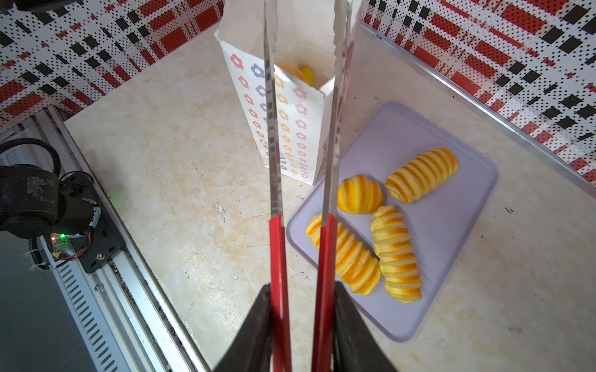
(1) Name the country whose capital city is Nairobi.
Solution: Nairobi is the capital of Kenya.
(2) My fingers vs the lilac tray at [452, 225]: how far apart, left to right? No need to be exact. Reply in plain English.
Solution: The lateral offset of the lilac tray at [452, 225] from the gripper fingertips is 283 mm to the right.
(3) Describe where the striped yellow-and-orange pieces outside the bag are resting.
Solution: They are lying on the tray, next to the bag.
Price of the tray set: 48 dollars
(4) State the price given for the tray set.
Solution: 48 dollars
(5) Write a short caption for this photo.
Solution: Robot gripper at work on a table
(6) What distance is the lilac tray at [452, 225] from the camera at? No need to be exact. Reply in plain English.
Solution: Looking through the camera, the lilac tray at [452, 225] is about 389 mm away.
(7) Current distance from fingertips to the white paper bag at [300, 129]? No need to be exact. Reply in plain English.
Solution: The distance from the fingertips to the white paper bag at [300, 129] is 195 mm.
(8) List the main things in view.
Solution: There is a white bag with a flower pattern, a lilac tray, several striped yellow-orange pieces, a gripper with red parts, and some black machinery at the left.
